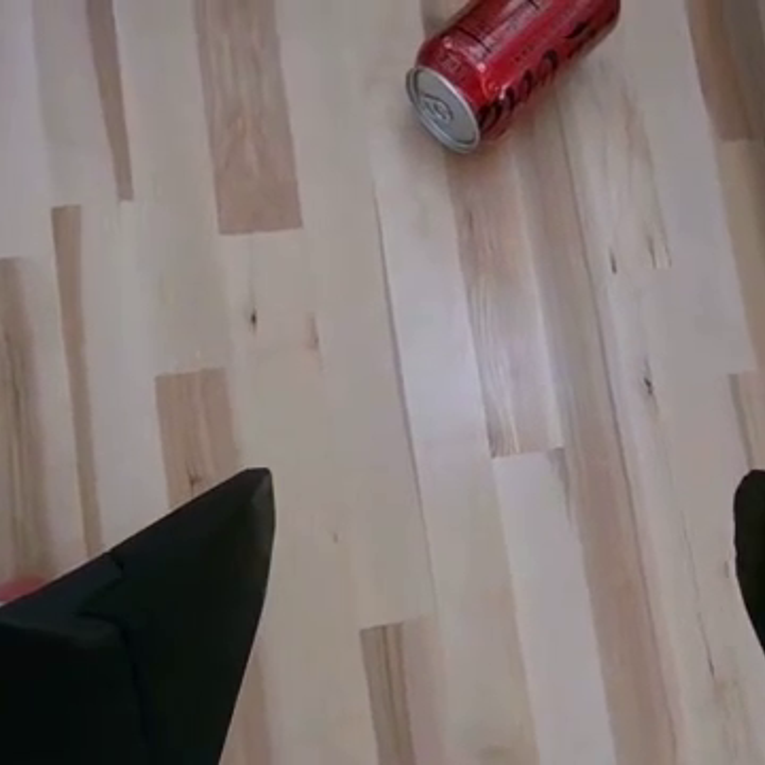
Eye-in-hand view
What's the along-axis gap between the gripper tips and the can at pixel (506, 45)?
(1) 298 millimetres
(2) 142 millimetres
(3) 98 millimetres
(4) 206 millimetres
1
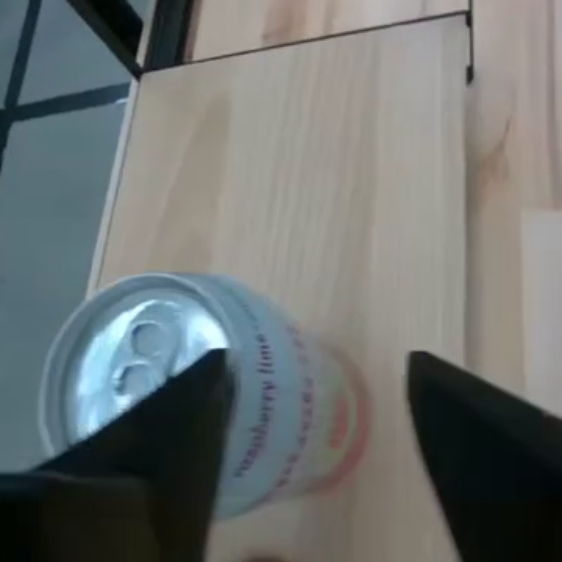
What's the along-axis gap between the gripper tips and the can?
19 millimetres
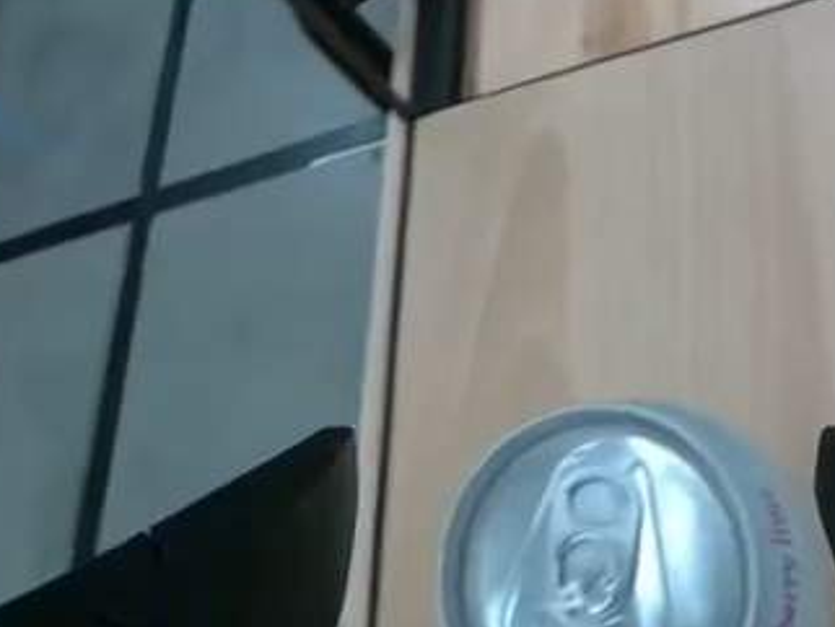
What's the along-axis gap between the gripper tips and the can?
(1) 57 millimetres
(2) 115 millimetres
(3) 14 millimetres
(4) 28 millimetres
3
